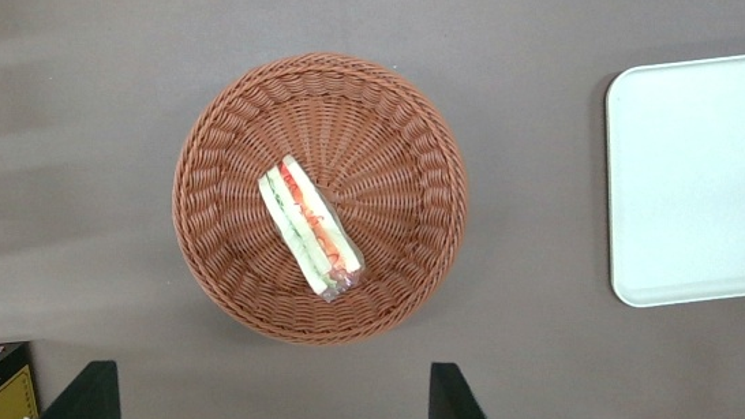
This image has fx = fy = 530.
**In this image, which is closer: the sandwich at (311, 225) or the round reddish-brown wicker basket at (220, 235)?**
the sandwich

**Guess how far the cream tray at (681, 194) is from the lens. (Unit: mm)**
582mm

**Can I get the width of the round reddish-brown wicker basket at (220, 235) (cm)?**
29cm

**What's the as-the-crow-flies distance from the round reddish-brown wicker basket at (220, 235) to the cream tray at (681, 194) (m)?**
0.51m

